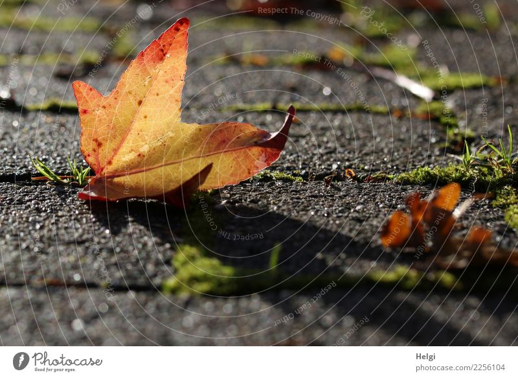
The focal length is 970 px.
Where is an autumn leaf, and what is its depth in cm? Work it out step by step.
Pixel: (160, 135)
Opposite edges: (80, 113), (276, 158)
Size in pixels = sqrt((276 - 80)^2 + (158 - 113)^2) = 201 px
Actual size ≈ 7.8 cm
Distance = focal length * actual size / size in pixels = 970 * 7.8 / 201 = 37.6 cm
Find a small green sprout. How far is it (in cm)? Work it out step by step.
Pixel: (70, 179)
Opposite edges: (32, 165), (89, 178)
Size in pixels = sqrt((89 - 32)^2 + (178 - 165)^2) = 58 px
Actual size ≈ 2.5 cm
Distance = focal length * actual size / size in pixels = 970 * 2.5 / 58 = 41.8 cm
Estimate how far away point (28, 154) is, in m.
0.44
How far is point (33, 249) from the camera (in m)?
0.35
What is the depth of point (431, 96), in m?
0.55
